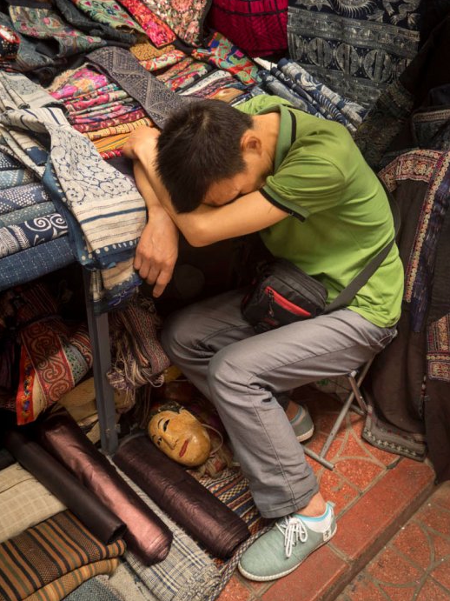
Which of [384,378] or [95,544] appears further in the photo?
[384,378]

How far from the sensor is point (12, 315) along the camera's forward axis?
1.52 meters

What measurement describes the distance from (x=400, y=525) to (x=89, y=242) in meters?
1.38

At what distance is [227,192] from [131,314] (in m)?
0.56

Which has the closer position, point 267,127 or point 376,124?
point 267,127

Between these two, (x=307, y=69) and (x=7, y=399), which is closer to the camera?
(x=7, y=399)

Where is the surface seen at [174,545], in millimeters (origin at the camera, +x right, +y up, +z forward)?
(-145, -702, 1470)

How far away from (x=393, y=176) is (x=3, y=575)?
1.56 meters

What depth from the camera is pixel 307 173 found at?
120cm

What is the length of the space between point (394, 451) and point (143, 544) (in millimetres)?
965

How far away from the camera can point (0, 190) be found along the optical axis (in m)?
1.15

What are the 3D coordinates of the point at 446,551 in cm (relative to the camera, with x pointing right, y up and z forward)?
(71, -81, 165)

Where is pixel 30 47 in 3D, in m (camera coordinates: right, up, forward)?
(-0.58, 0.76, 1.55)

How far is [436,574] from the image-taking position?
159 centimetres

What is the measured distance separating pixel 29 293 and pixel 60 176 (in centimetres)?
56

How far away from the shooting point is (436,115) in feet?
5.10

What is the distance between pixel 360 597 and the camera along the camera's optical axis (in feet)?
5.06

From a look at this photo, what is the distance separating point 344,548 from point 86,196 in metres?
1.26

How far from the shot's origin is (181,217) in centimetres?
129

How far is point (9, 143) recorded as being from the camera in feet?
4.04

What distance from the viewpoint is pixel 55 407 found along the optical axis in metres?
1.65
